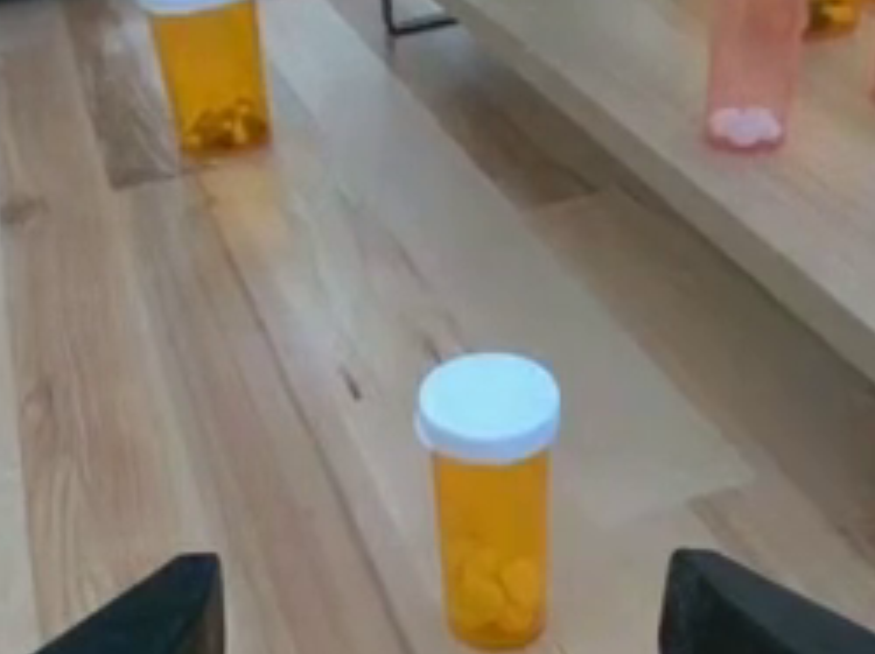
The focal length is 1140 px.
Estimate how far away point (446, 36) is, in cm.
52.8
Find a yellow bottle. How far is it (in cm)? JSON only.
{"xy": [488, 403], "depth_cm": 21.5}
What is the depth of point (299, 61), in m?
0.523
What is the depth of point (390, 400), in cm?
31.8
